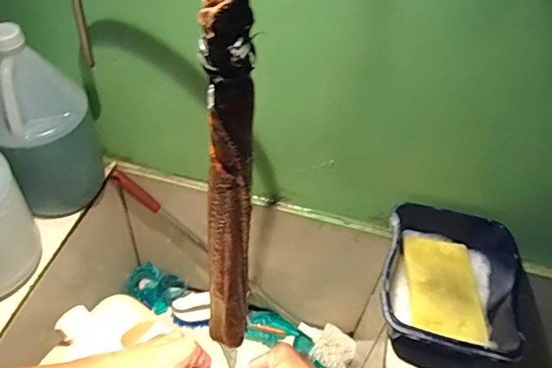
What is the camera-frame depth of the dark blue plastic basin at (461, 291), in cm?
63.7
